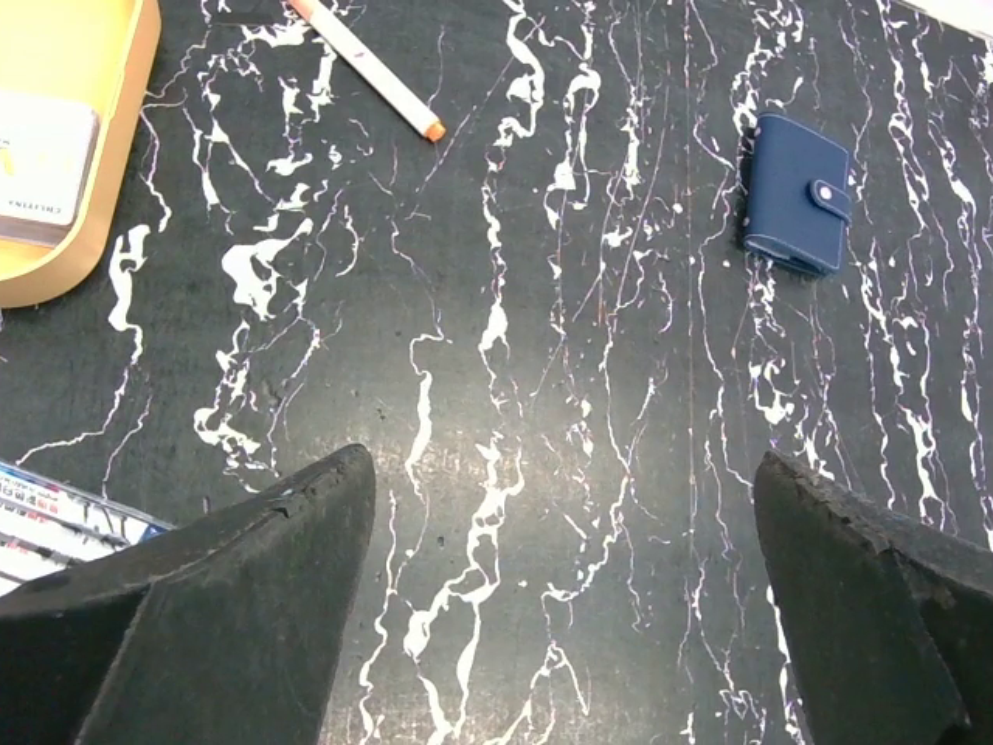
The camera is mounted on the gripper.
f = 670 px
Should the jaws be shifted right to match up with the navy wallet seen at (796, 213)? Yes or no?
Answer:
yes
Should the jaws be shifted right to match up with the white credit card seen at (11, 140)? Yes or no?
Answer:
no
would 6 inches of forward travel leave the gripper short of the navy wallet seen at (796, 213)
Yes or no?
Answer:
yes
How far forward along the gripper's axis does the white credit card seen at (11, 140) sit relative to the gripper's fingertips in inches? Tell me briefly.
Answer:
Something like 7 inches.
